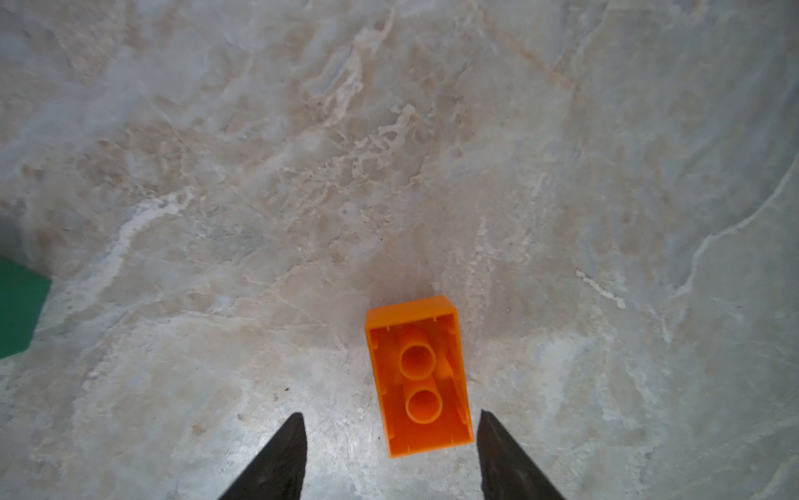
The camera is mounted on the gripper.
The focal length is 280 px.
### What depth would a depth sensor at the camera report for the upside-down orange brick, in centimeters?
10.1

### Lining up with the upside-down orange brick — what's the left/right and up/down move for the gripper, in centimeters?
right: 1.0, up: 0.8

